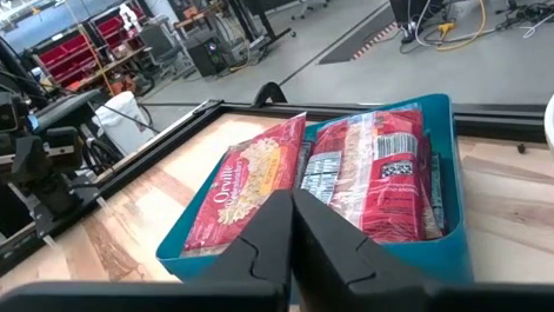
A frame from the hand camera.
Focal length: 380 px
### Report the point-to-point distance between the spot at (527, 39) and the basket at (438, 245). In feet, please.
9.3

### I'm wondering how far the spot at (257, 19) is from the spot at (95, 15). In feet, please.
7.1

### quick q: the basket at (438, 245) under 0.55 feet from the cam? True or false?
false

### What depth does the camera see the spot at (140, 267) at (feet)?
1.6

### The spot at (527, 39) is further than the spot at (33, 207) by how much (feet)?
5.7

